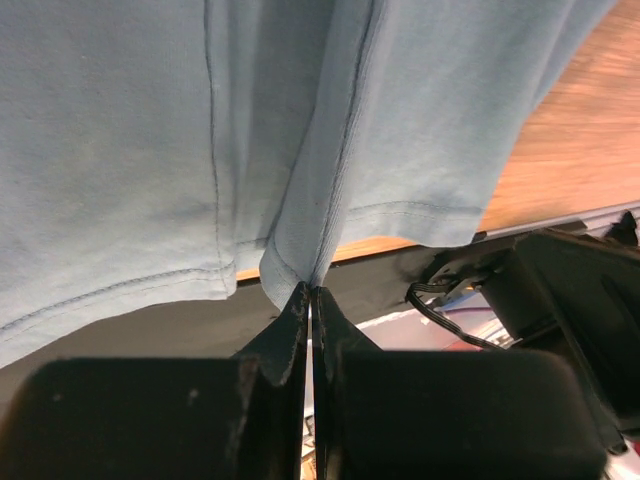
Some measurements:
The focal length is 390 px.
Relative to my gripper, is the cloth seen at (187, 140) on the left or the right?
left

What distance along the pointing axis separates the jaws from the cloth, in m? Round it.
approximately 0.01 metres

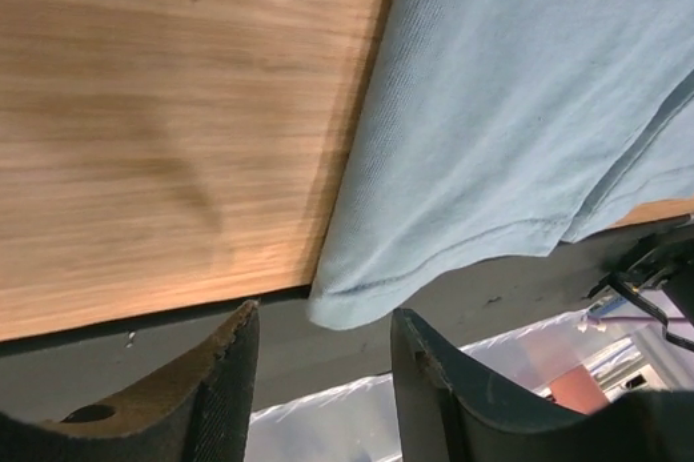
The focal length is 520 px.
Relative to my gripper, is the blue cloth seen at (546, 57) on the left or the right?
right

What distance along the pointing axis separates the jaws from the blue cloth seen at (546, 57), in m? Round it.
approximately 0.04 metres

